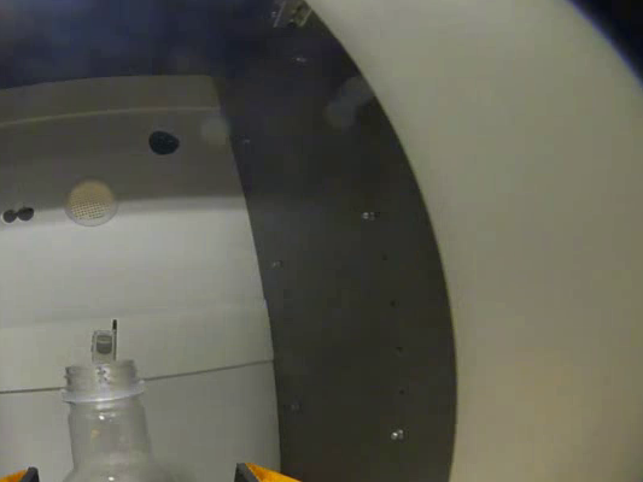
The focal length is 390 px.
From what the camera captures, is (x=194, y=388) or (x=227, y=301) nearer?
(x=194, y=388)

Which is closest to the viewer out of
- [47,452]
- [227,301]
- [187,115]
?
[47,452]

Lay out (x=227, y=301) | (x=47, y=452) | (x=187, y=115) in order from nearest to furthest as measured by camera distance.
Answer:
(x=47, y=452)
(x=227, y=301)
(x=187, y=115)

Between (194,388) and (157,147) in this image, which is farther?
(157,147)

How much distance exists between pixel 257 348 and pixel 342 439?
0.471ft

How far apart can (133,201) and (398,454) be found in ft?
1.149

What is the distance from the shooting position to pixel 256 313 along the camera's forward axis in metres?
0.377

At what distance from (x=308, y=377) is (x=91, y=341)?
0.647 feet

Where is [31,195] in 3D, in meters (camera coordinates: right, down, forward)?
(-0.280, -0.065, 0.306)

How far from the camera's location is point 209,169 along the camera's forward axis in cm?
42.2

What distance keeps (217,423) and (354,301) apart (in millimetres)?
193

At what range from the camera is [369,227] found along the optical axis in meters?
0.249

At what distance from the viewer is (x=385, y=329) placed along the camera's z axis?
0.237 metres

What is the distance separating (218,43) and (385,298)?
38.6 cm

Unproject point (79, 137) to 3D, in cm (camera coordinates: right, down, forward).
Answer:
(-25.3, -14.4, 35.8)

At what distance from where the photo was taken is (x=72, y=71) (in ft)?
1.222

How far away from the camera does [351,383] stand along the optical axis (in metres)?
0.260

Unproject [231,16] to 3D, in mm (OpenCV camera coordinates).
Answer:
(-60, -283, 356)

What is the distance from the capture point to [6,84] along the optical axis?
13.06 inches

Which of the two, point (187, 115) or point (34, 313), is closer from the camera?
point (34, 313)

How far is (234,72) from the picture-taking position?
0.405 meters

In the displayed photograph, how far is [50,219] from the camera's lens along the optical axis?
12.06 inches

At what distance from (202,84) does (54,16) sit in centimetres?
23.0
